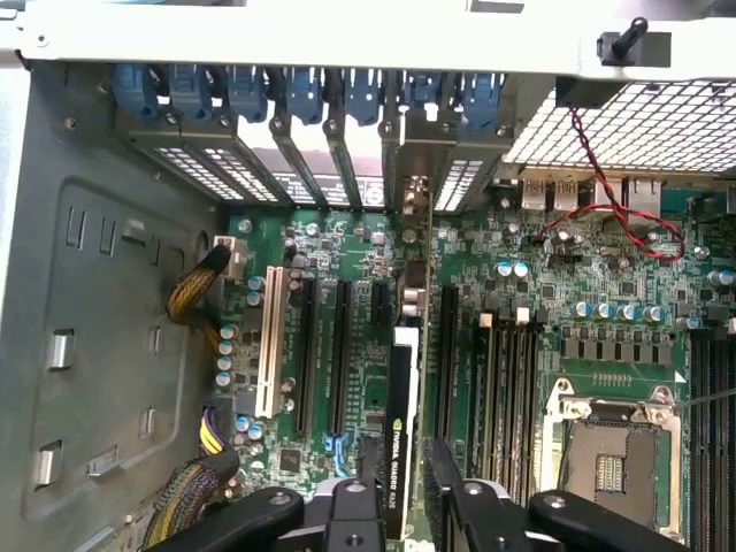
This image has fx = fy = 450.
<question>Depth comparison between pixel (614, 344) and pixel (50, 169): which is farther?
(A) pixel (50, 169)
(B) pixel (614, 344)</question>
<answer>B</answer>
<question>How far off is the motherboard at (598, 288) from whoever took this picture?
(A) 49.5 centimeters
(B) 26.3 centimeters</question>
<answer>B</answer>
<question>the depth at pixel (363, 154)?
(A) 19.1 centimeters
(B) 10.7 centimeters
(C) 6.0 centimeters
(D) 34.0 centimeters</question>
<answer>A</answer>
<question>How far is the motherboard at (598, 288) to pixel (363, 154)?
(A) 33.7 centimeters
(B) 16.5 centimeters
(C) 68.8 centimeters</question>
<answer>B</answer>
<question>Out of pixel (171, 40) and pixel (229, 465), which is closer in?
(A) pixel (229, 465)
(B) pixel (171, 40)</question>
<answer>B</answer>
